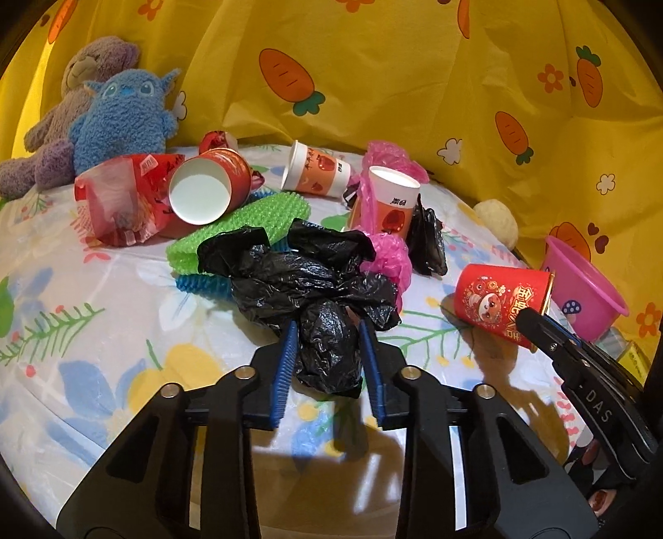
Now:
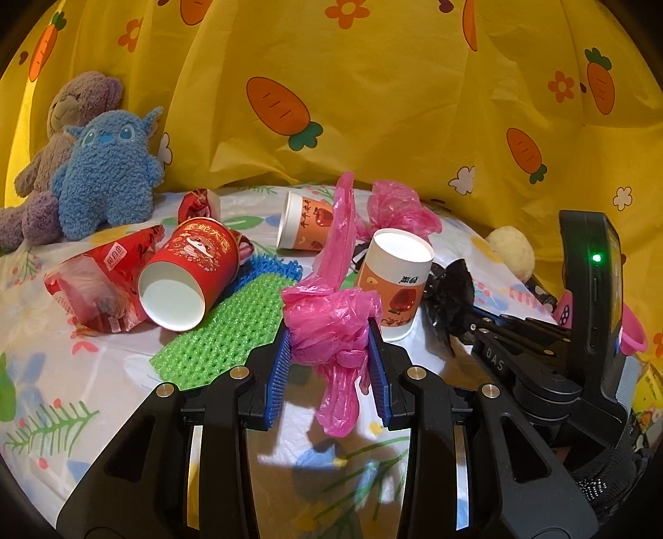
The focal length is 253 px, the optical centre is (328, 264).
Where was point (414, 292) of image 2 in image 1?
[404, 215]
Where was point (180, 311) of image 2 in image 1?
[204, 205]
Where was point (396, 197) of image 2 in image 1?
[388, 153]
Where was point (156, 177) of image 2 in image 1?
[170, 129]
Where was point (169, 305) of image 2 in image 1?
[195, 200]
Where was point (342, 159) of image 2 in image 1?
[341, 125]
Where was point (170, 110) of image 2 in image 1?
[188, 72]
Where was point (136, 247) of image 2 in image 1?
[165, 163]
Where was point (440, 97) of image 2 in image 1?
[432, 75]
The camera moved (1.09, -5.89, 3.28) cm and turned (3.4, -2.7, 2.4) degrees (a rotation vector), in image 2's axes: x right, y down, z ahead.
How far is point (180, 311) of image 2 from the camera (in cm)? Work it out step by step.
In image 1: (204, 205)
Lens distortion: too large to triangulate
Estimated depth ≈ 14.3 cm
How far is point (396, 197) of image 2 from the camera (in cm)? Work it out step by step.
In image 1: (388, 153)
Lens distortion: too large to triangulate
Estimated depth ≈ 30.4 cm
